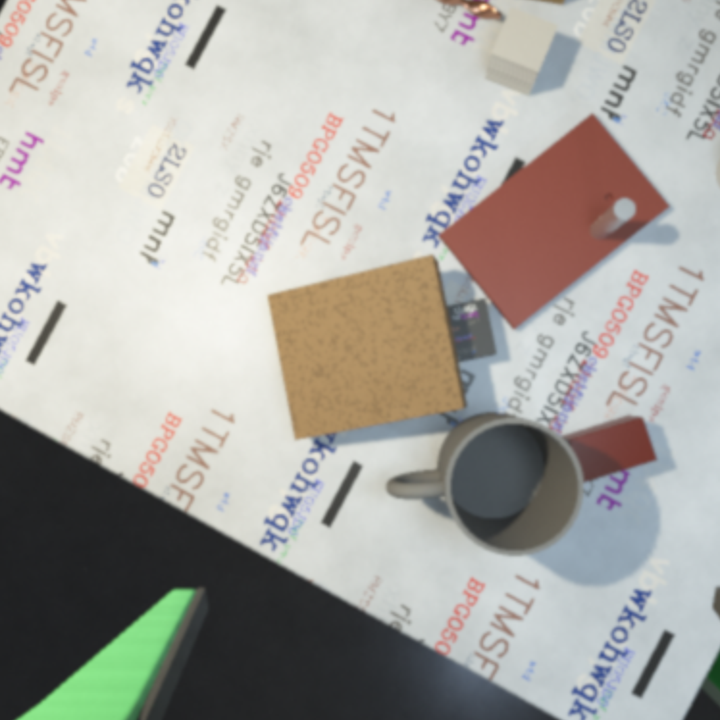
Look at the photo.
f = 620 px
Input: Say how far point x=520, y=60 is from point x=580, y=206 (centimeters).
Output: 10.9
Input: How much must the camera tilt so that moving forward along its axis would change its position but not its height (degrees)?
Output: 85
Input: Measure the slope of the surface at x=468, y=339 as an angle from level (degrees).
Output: 0
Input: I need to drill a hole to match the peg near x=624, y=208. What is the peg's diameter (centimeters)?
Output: 1.4
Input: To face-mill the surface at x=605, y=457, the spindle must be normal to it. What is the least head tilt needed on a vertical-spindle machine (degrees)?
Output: 0
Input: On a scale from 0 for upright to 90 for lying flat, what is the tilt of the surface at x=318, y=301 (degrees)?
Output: 79
